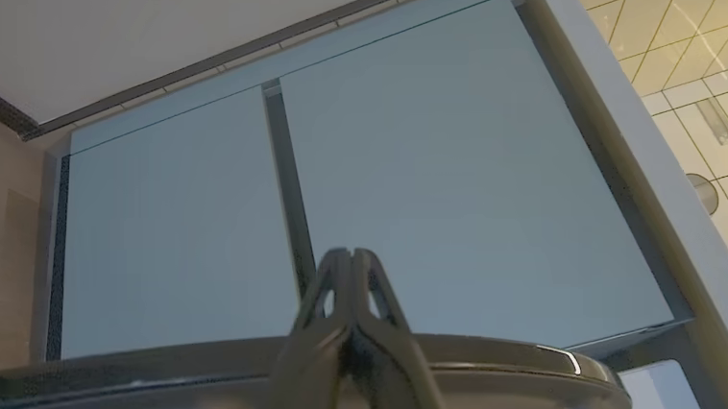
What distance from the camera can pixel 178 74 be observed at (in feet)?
2.616

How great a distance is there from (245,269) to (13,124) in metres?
0.611

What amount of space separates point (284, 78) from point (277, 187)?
191 millimetres

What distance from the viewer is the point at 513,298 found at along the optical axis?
21.58 inches

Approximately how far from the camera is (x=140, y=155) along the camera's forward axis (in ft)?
2.452

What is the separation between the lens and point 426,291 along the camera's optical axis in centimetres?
56.3

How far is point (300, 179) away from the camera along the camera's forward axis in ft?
2.173

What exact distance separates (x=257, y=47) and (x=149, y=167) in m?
0.263

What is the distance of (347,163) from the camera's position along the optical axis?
25.72 inches

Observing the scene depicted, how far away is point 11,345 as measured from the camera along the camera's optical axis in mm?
705

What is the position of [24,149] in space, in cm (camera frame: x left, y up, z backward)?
(66.9, 10.8, -88.7)

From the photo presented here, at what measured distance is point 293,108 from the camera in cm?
71.2

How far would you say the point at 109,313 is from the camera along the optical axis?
656mm

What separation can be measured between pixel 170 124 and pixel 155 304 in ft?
0.969

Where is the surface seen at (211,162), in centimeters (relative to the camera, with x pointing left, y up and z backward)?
(23.2, 6.3, -70.8)

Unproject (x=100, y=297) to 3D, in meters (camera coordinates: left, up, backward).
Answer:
(0.382, -0.135, -0.669)

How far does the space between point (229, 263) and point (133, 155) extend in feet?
0.906
